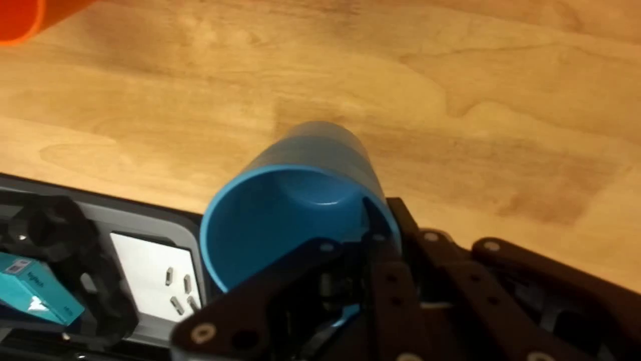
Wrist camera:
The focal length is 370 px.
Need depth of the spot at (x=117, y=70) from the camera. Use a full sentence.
The range from the camera to the spot at (x=117, y=70) is 29.4cm.
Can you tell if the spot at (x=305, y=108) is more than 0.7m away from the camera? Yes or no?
no
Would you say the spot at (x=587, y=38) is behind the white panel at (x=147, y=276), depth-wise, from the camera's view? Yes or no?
no
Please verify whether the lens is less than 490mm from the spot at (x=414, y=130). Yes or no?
yes
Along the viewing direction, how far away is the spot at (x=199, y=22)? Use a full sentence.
The depth of the spot at (x=199, y=22) is 26.3cm.
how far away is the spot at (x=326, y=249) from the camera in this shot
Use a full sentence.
In camera coordinates, the spot at (x=326, y=249) has a depth of 11.8cm.
